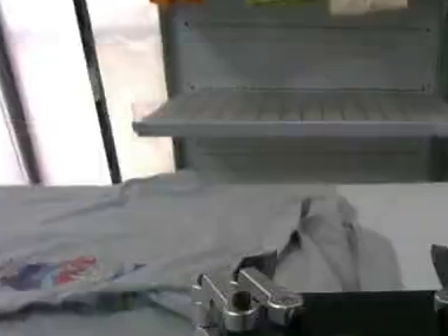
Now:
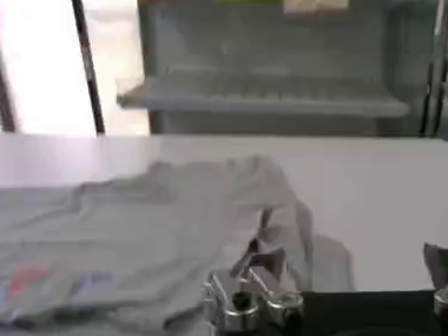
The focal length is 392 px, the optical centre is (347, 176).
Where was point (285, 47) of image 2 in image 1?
[326, 57]
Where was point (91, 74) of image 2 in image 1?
[99, 94]
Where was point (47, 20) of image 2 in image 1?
[65, 37]
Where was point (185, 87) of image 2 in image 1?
[213, 108]
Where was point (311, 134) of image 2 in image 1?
[356, 156]
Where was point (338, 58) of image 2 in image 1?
[387, 67]
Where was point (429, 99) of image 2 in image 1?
out of view
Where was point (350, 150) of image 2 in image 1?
out of view
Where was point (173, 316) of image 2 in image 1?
out of view
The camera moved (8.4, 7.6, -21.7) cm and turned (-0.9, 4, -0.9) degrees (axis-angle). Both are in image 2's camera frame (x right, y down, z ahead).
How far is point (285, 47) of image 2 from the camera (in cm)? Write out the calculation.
Same point in image 1: (326, 57)
Lens distortion: small
Corrected for the turn = (326, 57) rotated by (0.9, -4, 0.9) degrees = (300, 49)
Shift in x = 300 - 285 = 15 px
Pixels from centre = 300 - 347 = -47 px
Depth = (focal length * move right - pixels from centre * move ahead) / shift = (392 * 8.4 - (-47) * (-21.7)) / 15 = (3292.8 - 1019.9) / 15 = 2272.9 / 15 = 151.5 cm
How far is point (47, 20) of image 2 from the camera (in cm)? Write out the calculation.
Same point in image 1: (65, 37)
Lens distortion: too large to triangulate
Estimated depth ~ 155.9 cm
